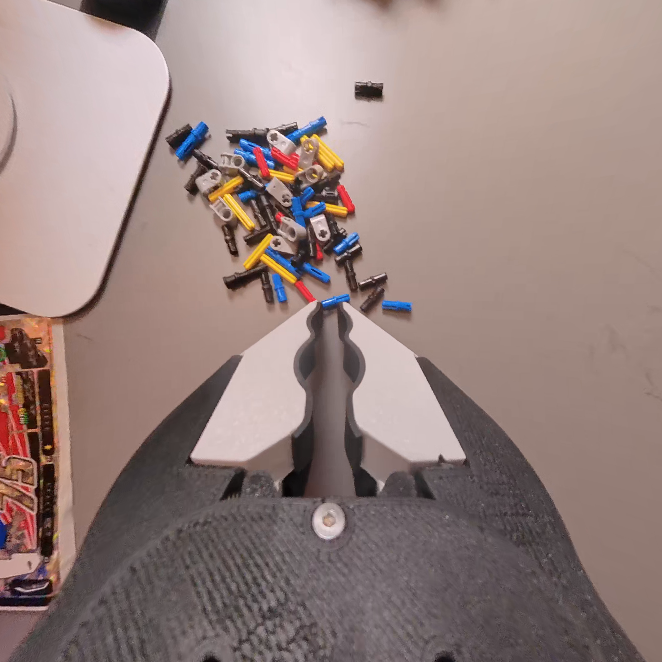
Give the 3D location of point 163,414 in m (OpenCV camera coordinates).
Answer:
(-0.095, 0.047, 0.158)

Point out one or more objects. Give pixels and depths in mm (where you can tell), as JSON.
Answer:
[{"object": "sticker sheet", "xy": [25, 458], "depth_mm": 158}, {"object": "blue pin", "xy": [334, 300]}, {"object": "lone black pin", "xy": [369, 89], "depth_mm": 153}]

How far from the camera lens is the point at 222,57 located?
6.24 inches

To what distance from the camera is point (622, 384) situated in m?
0.152

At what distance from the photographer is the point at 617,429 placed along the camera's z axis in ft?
0.497

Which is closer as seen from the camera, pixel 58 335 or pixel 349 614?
pixel 349 614

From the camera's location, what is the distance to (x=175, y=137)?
154mm

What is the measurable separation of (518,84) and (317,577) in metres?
0.234

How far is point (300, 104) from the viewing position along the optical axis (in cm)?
15.8

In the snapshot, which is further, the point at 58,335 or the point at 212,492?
the point at 58,335

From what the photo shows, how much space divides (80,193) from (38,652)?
0.196 meters

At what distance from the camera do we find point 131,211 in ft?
0.522

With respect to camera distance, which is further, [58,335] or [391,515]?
[58,335]

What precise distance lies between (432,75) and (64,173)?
214mm

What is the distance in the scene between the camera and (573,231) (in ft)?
0.504

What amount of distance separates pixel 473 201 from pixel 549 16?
0.111 metres

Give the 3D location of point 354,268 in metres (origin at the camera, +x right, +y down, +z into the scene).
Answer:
(0.013, -0.035, 0.156)

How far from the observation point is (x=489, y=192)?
155mm
